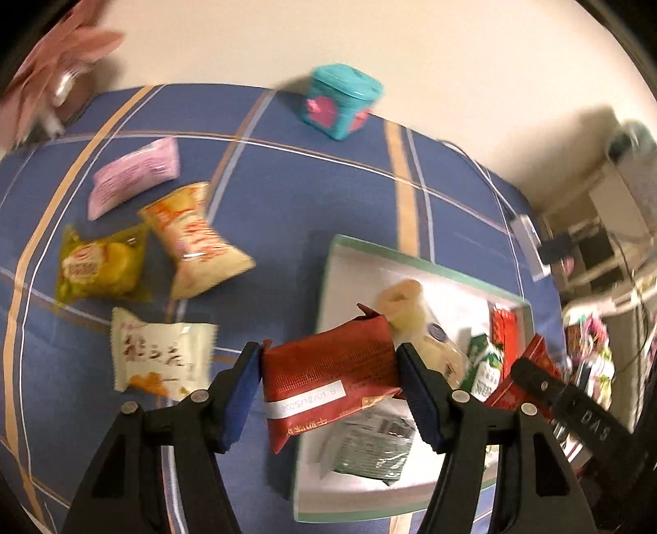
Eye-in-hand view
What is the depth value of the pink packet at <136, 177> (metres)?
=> It's about 0.176 m away.
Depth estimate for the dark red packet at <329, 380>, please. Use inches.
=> Somewhere near 4.1 in.
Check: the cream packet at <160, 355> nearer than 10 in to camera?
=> Yes.
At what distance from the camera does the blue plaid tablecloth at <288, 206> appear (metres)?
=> About 0.241 m.
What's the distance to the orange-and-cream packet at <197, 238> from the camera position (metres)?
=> 0.162 m, roughly.
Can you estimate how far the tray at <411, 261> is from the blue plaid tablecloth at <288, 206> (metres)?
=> Estimated: 0.132 m.
